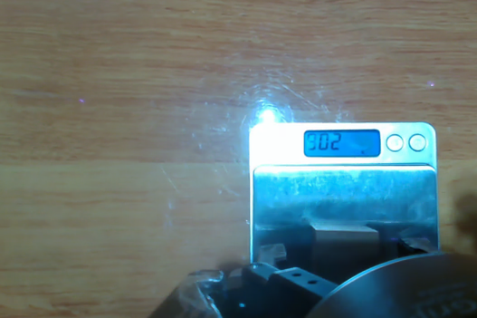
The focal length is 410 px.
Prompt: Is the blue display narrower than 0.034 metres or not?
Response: yes

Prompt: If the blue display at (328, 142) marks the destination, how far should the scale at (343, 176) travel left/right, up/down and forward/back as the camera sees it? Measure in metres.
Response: 0.008 metres left; 0.019 metres up; 0.004 metres forward

